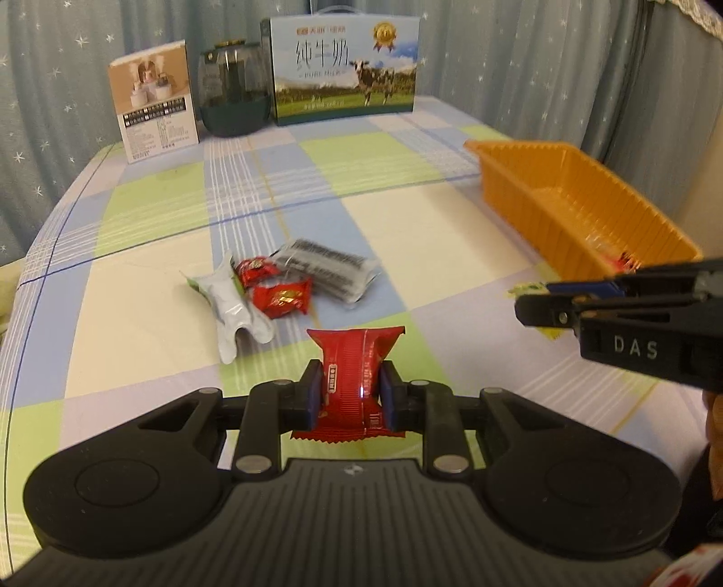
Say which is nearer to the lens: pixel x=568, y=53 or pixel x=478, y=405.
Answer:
Pixel x=478, y=405.
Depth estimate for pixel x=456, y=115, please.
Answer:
63 cm.
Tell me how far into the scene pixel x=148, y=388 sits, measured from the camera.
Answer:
21 cm.
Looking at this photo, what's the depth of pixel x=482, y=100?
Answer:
85 cm.
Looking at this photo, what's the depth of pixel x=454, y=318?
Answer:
26 cm.
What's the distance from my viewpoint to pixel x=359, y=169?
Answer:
43 cm.
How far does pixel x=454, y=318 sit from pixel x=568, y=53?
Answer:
117 cm.
